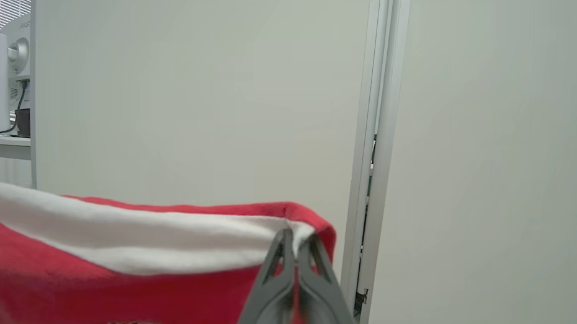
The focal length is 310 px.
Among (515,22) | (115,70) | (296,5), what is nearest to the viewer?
(515,22)

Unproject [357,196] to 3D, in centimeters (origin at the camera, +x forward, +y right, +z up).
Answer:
(64.5, 14.6, -7.3)

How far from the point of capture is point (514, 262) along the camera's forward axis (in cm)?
53.6

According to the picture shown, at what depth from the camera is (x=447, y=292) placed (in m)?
0.569

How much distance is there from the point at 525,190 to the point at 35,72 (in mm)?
1349

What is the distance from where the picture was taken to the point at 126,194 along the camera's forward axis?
842 mm

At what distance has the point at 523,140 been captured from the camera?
0.553 metres

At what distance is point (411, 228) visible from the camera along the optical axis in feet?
1.986

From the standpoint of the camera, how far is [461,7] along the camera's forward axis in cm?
61.1

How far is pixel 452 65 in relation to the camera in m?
0.607

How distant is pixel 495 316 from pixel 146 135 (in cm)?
90.5

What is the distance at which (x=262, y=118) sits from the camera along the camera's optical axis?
72.6 cm

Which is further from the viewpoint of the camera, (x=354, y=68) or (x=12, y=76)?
(x=12, y=76)

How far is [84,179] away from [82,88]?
26.1 centimetres

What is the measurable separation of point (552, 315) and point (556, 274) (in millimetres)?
76

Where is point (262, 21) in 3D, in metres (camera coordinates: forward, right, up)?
(0.742, -0.060, 0.312)

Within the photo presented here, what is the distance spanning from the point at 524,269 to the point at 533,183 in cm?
16.1

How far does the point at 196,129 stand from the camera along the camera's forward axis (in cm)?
78.2

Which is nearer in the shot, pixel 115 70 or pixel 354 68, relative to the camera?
pixel 354 68

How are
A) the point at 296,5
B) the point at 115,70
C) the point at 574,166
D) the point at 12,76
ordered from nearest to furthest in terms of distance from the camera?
the point at 574,166 < the point at 296,5 < the point at 115,70 < the point at 12,76

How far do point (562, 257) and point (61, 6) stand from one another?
1396mm

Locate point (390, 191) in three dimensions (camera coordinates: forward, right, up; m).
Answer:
(0.626, 0.210, -0.061)

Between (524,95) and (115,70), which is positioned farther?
(115,70)
